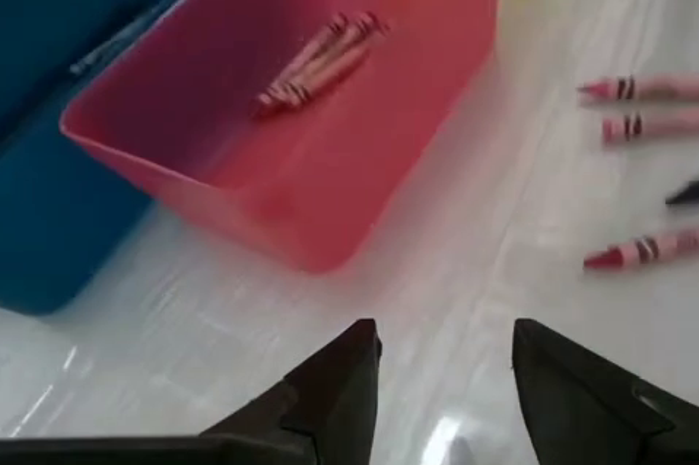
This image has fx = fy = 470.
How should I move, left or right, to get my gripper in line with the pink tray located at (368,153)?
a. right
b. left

b. left

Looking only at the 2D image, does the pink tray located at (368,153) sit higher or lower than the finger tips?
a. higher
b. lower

a. higher

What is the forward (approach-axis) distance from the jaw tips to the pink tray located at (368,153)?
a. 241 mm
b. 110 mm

b. 110 mm

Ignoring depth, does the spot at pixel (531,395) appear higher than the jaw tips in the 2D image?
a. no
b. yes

a. no

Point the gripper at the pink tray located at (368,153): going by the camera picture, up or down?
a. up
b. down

a. up

